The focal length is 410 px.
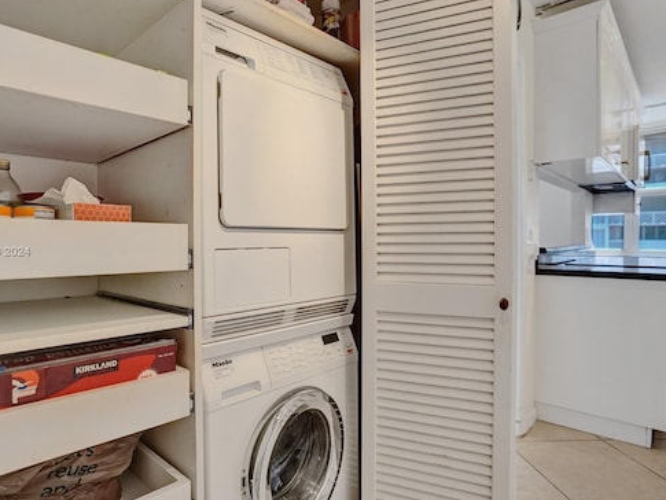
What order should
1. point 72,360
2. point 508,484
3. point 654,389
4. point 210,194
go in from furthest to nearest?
point 654,389 → point 508,484 → point 210,194 → point 72,360

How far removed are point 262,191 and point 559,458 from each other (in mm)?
2181

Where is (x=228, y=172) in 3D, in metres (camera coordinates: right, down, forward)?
(-0.29, -0.22, 1.11)

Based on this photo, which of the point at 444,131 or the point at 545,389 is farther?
the point at 545,389

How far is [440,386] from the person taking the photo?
1364 millimetres

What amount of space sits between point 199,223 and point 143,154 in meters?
0.32

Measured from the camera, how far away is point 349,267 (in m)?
1.56

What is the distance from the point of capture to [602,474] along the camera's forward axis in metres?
2.14

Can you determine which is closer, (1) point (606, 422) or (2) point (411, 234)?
(2) point (411, 234)

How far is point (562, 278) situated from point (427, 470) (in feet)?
5.68

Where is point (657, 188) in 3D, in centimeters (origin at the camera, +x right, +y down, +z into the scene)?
(381, -72, 526)

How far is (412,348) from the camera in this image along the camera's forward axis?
1.40 meters

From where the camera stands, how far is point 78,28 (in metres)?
1.09

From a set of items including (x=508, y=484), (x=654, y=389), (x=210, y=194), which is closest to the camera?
(x=210, y=194)

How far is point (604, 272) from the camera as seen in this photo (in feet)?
8.04

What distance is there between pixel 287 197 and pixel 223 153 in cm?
27

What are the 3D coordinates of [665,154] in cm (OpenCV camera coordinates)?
(394, -114, 532)

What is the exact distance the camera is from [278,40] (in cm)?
138

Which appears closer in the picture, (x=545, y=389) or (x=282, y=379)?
(x=282, y=379)

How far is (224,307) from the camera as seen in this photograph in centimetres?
110

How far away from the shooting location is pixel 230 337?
1.15 meters

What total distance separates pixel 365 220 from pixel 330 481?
0.90 metres

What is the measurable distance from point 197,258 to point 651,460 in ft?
8.46
